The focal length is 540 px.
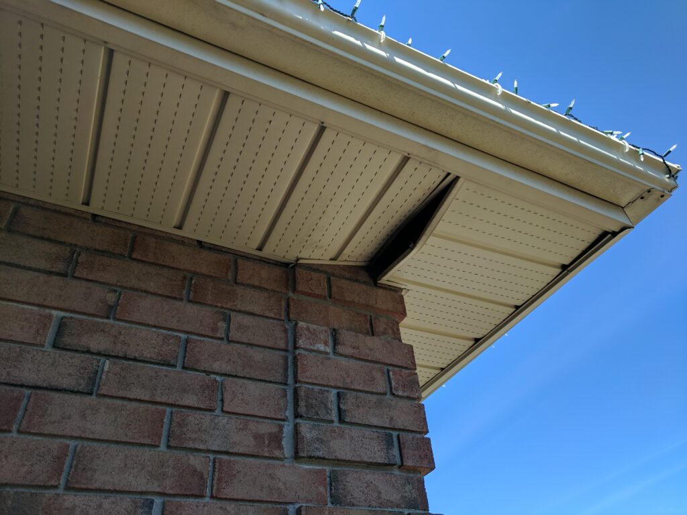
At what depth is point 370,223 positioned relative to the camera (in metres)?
1.66

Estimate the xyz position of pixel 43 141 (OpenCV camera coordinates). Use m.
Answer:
(-0.74, -0.29, 1.35)

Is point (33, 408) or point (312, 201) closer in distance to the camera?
point (33, 408)

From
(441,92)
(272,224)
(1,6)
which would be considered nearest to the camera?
(1,6)

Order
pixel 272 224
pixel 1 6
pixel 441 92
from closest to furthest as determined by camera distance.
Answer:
pixel 1 6 < pixel 441 92 < pixel 272 224

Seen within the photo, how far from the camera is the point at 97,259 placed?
143cm

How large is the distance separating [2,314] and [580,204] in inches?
59.9

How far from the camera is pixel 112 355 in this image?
1283 mm

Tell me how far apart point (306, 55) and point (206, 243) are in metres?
0.66

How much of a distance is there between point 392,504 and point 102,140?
115 cm

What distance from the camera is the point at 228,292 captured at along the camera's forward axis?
1.55 m

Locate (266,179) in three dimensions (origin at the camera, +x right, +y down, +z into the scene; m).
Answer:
(-0.21, -0.21, 1.47)

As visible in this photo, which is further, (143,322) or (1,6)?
(143,322)

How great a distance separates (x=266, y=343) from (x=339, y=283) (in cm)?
36

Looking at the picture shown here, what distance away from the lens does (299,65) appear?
48.9 inches

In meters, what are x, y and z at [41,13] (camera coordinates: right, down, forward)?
(-0.61, -0.49, 1.09)

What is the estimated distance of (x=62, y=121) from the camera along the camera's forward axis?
130 centimetres

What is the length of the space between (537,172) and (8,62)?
1327 mm

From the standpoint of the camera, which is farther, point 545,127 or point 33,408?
point 545,127

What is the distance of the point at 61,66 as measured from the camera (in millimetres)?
1187

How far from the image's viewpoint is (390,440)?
56.3 inches

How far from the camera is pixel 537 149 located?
145 centimetres

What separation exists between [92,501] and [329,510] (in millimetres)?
507
